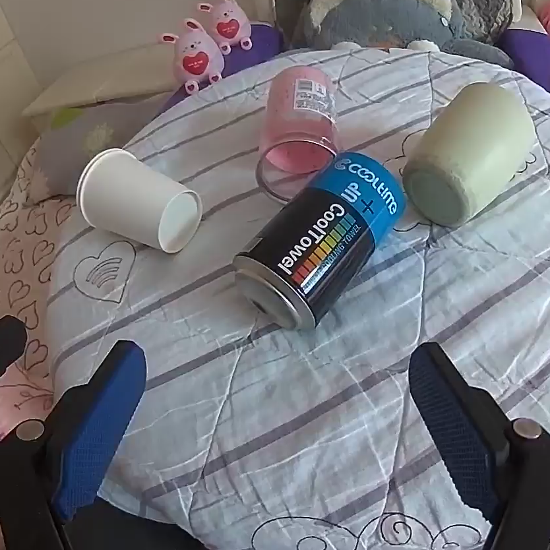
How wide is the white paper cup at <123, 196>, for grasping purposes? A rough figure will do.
6 cm
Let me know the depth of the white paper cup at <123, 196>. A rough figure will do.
31 cm
